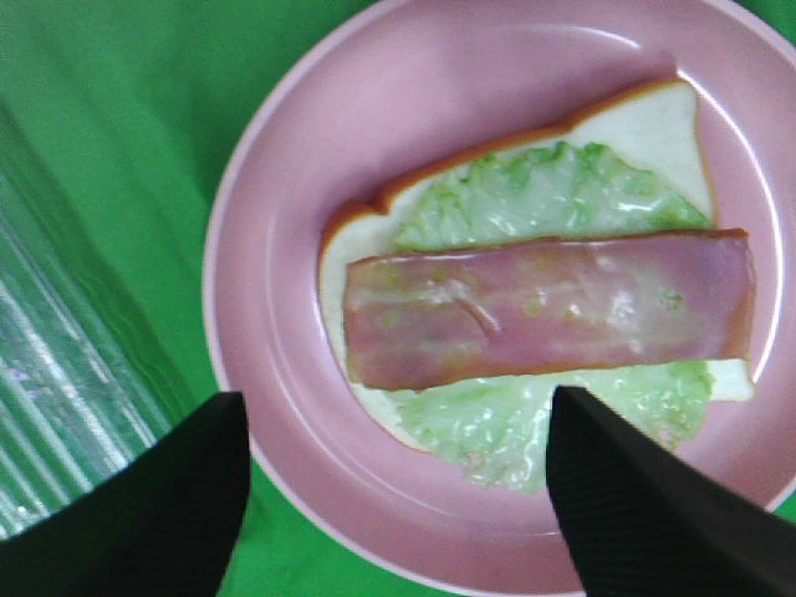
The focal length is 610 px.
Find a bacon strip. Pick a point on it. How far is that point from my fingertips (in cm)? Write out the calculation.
Where the fingertips would meet: pixel (395, 432), depth ~ 12.1 cm
Bacon strip: pixel (545, 305), depth ~ 19.1 cm
Forward = object depth - fingertip depth = 19.1 - 12.1 = 7.0 cm
Right of the fingertips ~ 4.7 cm
Down from the fingertips ~ -2.1 cm
Straight-line distance = sqrt(forward**2 + right**2 + down**2) = sqrt(7.0**2 + 4.7**2 + (-2.1)**2) = 8.7 cm
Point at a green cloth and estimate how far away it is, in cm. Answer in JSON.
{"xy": [133, 96], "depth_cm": 20.8}
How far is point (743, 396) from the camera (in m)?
0.211
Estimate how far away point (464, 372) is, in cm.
20.0
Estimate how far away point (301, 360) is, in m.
0.224
